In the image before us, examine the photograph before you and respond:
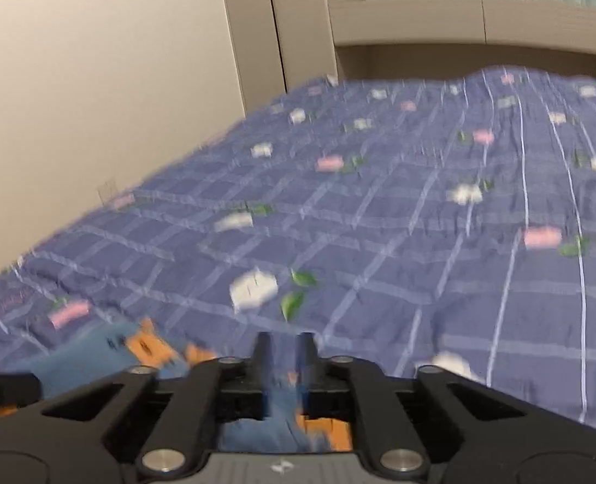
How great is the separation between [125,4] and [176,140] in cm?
65.4

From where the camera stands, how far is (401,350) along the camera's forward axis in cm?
27.5

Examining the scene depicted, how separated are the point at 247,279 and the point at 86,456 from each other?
329 millimetres

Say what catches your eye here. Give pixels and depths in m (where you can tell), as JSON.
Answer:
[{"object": "quilt", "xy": [443, 249], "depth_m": 0.391}, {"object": "pants", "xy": [104, 347]}]

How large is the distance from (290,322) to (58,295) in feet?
0.93

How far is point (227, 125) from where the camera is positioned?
2.00 m

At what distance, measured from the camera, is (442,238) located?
0.41 meters

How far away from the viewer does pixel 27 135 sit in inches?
43.14

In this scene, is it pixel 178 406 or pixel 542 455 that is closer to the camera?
pixel 542 455

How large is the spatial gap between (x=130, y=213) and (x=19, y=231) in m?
0.89

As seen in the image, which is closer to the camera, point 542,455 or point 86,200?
point 542,455

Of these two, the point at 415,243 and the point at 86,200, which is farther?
the point at 86,200

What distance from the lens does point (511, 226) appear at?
382mm

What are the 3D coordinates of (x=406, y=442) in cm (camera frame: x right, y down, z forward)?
(1.8, 3.3, 6.0)

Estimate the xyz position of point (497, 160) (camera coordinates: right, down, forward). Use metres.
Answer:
(0.306, -0.124, 0.558)

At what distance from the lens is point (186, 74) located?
1.69m

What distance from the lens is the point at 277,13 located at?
5.695 feet

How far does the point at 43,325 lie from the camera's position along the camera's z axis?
345 millimetres
